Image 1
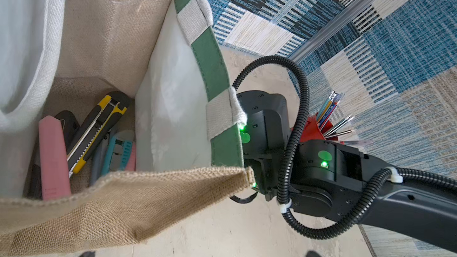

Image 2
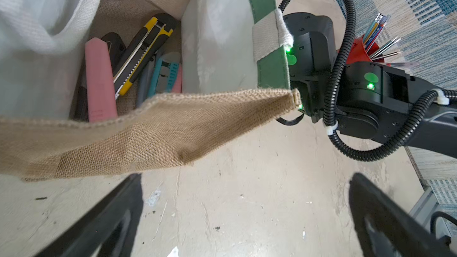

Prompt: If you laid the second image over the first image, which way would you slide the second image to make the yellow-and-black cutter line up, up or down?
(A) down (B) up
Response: (A)

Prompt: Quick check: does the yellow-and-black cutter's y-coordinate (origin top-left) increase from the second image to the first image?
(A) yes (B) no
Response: (A)

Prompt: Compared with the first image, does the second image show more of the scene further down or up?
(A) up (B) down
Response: (B)

